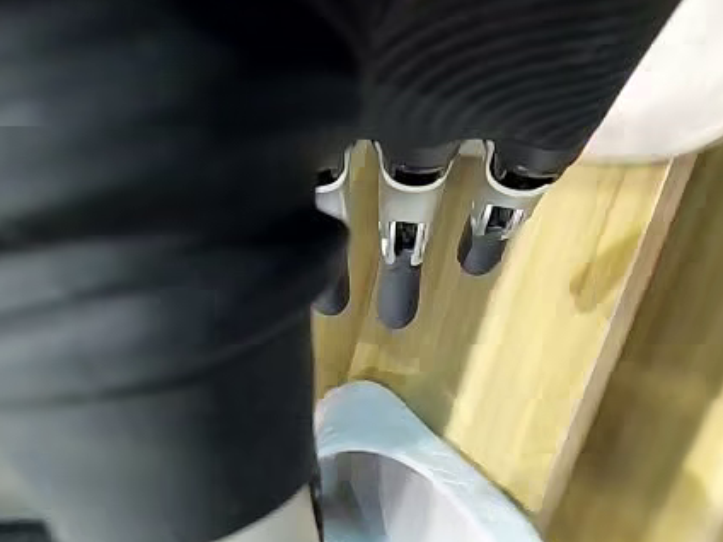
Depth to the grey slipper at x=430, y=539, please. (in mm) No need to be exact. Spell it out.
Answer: Two hundred seventy-eight millimetres
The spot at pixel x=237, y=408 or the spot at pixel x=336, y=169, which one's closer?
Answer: The spot at pixel x=237, y=408
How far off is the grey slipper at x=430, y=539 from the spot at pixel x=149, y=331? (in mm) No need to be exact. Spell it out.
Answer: Two hundred eighty millimetres
